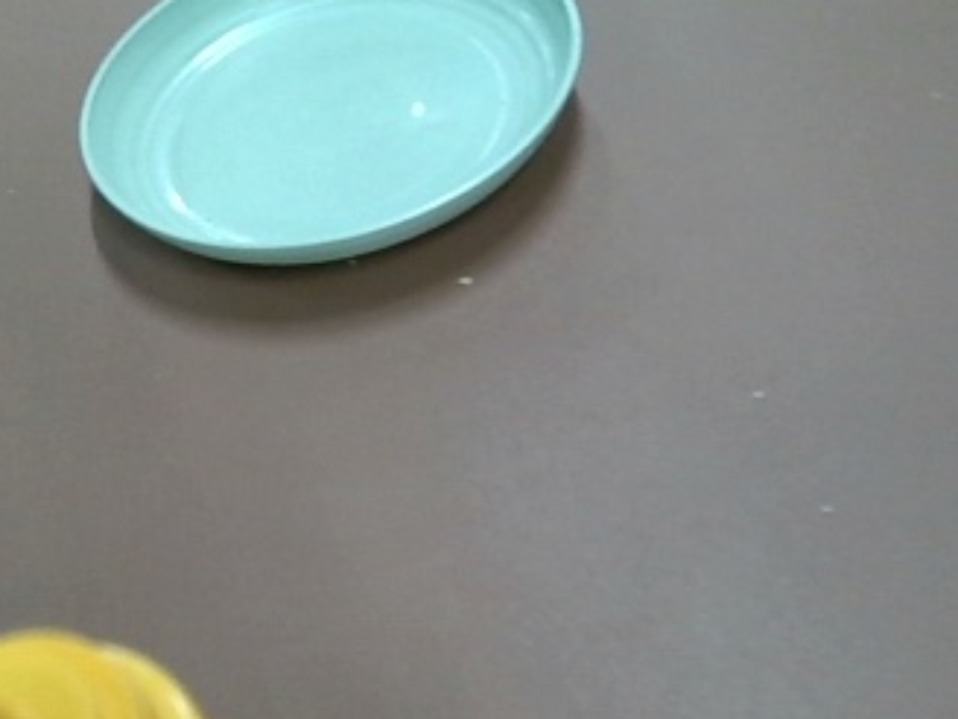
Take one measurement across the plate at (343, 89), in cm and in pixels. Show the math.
Actual size ~ 19.6 cm
Opposite edges: (92, 175), (577, 13)
Apparent size = sqrt((577 - 92)**2 + (175 - 13)**2) = 511 px
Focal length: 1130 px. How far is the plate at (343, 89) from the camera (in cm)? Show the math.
Distance from the camera = focal length * actual size / apparent size = 1130 * 19.6 / 511 = 43.3 cm
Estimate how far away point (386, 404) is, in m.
0.366
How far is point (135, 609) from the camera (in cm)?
33.9
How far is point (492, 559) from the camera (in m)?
0.324
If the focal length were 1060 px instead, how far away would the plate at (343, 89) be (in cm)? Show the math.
Distance from the camera = focal length * actual size / apparent size = 1060 * 19.6 / 511 = 40.7 cm
